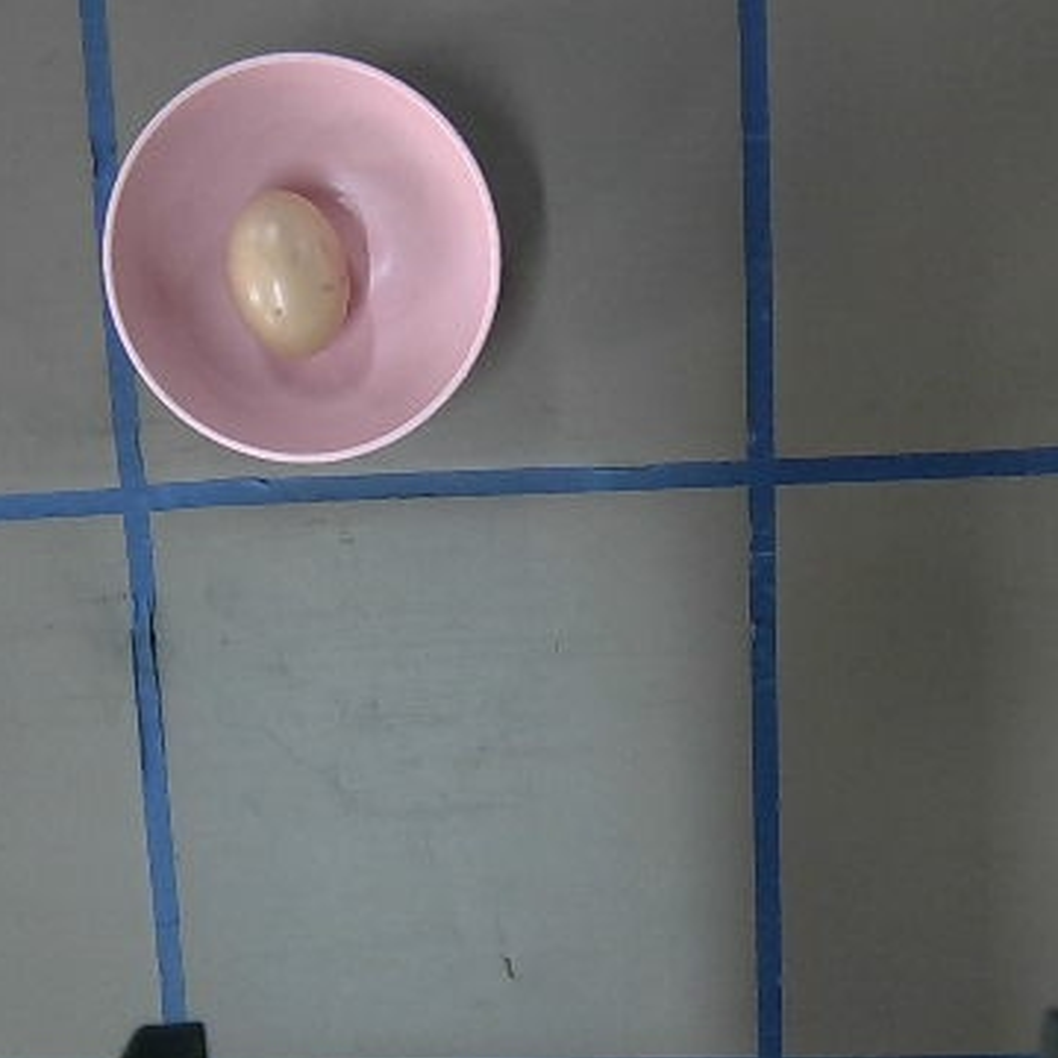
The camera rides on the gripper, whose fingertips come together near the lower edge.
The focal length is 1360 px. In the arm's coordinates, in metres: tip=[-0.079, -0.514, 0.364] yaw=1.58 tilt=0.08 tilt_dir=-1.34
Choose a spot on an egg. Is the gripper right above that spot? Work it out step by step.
Egg: at (289, 265)
Going straight down, the gripper lands at: (613, 597)
Offset right in the image ≈ -0.112 m
Offset up in the image ≈ 0.122 m
Image right, in the arm's axes = (cos(yaw), sin(yaw)) = (cos(1.58), sin(1.58)) = (-0.009, 1.000)
Image up, in the arm's axes = (-sin(yaw), cos(yaw)) = (-1.000, -0.009)
Move = offset right × image right + offset up × image up = -0.112 × (-0.009, 1.000) + 0.122 × (-1.000, -0.009) = (-0.121, -0.113) m
Goal = tip + move = (-0.079, -0.514) + (-0.121, -0.113) = (-0.200, -0.627) m
Distance to move = √((-0.121)² + (-0.113)²) = 0.166 m
Lined up (within 0.02 m)? 0.166 ≥ 0.02, so no
